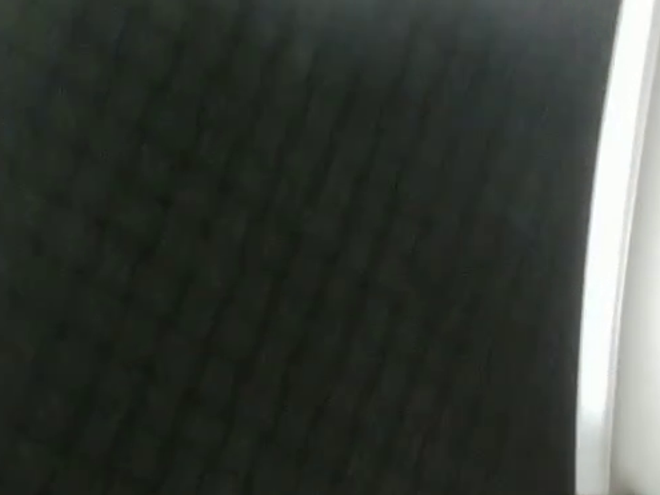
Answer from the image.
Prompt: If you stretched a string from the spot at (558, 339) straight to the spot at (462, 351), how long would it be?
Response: That's roughly 1.2 inches.

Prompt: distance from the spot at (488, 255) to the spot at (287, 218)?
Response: About 2.3 inches.

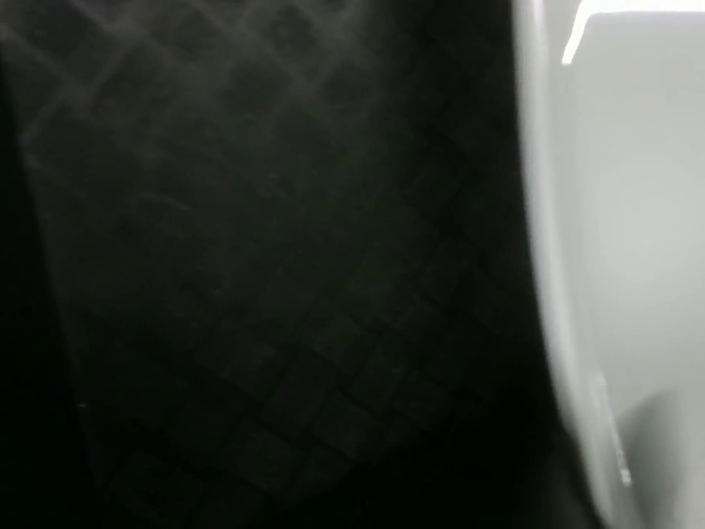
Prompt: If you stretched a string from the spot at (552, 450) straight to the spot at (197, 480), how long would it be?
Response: That's roughly 1.9 inches.

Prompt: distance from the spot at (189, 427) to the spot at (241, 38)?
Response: About 1.9 inches.

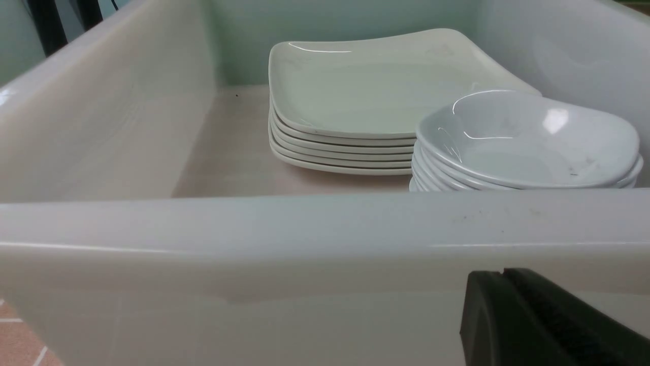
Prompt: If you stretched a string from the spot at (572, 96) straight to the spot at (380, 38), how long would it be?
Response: That's roughly 9.9 inches.

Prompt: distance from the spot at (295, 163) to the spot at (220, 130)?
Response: About 5.7 inches.

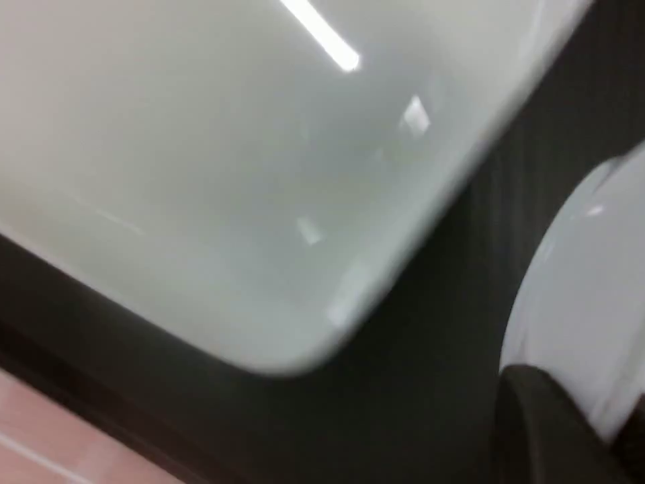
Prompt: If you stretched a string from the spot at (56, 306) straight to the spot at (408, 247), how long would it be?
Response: That's roughly 5.6 inches.

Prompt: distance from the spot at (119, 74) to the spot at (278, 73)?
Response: About 2.2 inches.

